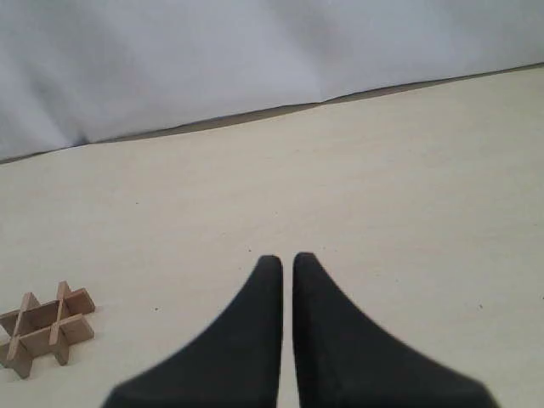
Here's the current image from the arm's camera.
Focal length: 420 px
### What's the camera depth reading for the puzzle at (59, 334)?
0.35 metres

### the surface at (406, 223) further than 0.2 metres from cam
yes

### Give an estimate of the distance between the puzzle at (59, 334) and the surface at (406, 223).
0.32 metres

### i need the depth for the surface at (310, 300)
0.09 metres

